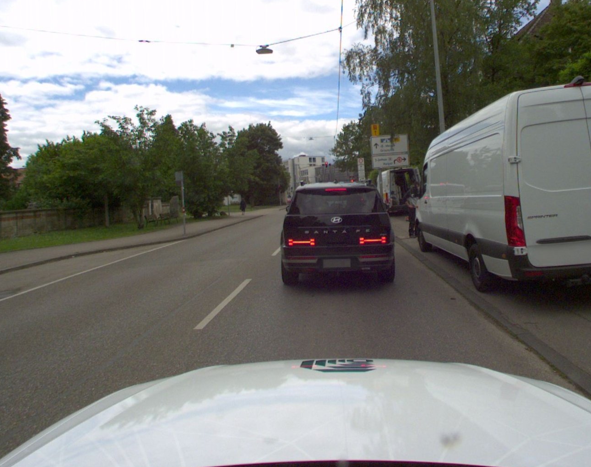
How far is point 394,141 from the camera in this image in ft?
76.4

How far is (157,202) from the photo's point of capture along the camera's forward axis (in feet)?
149

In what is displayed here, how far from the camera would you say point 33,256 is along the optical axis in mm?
15185

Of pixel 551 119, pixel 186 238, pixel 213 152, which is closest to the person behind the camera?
pixel 551 119

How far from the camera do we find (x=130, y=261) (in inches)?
507

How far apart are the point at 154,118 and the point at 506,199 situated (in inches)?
873

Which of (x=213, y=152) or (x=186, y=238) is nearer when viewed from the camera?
(x=186, y=238)

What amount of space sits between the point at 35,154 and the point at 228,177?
13.4 m

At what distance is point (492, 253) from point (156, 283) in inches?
235

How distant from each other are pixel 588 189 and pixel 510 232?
3.15 feet

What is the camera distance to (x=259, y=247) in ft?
43.4

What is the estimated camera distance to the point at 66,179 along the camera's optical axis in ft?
87.7

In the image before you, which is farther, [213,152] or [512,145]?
[213,152]

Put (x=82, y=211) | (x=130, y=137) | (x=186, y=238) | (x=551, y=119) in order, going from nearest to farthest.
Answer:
(x=551, y=119) < (x=186, y=238) < (x=130, y=137) < (x=82, y=211)

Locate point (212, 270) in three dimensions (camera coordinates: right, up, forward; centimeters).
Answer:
(-167, -72, 945)

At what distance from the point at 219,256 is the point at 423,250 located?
5157mm

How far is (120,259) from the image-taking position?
14.0 meters

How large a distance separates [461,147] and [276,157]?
180 feet

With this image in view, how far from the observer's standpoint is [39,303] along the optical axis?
7968mm

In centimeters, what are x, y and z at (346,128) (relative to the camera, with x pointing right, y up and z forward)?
(729, 1446, 6077)

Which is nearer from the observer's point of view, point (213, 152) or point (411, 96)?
point (411, 96)

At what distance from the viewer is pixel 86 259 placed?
14590 millimetres

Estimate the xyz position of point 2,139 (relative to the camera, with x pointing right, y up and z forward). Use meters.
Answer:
(-30.39, 9.95, 48.63)
